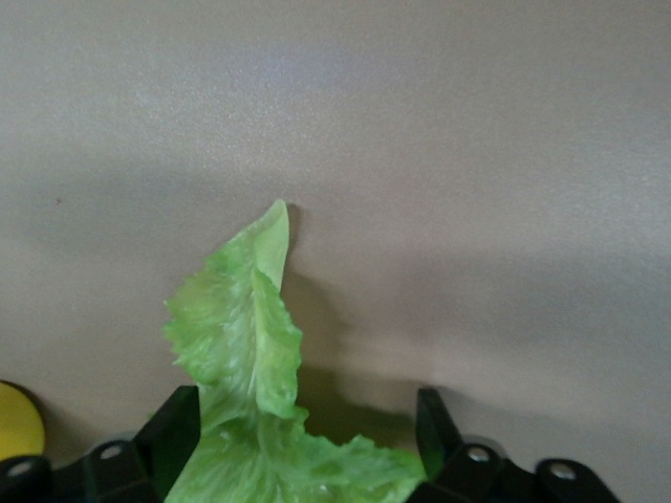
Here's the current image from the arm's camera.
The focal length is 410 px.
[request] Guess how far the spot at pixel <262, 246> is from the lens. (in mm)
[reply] 142 millimeters
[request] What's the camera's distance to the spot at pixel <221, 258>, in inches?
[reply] 5.6 inches
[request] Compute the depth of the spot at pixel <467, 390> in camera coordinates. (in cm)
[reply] 14.7 centimeters
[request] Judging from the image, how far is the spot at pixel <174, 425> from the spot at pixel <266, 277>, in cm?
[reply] 5.6 centimeters
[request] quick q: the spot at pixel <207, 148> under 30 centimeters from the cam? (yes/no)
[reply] yes
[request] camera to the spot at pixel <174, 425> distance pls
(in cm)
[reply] 12.9 centimeters
